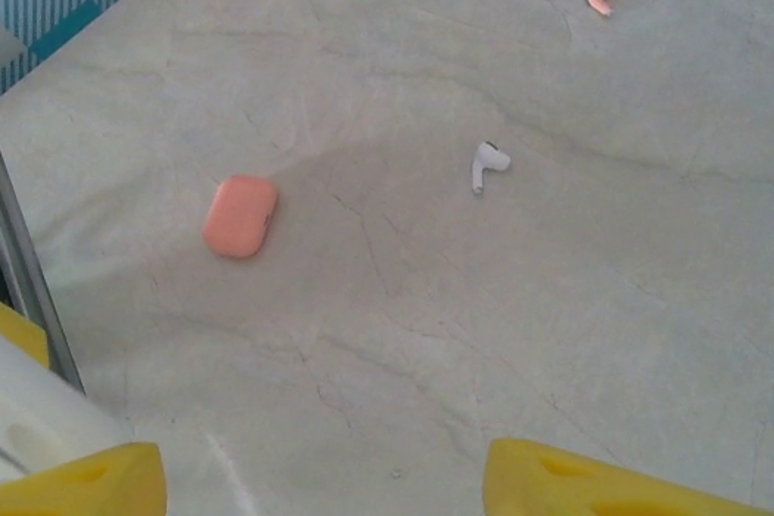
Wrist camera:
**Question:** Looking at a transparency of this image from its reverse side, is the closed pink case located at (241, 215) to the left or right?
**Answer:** right

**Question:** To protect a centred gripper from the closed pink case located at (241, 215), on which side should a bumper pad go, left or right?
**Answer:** left

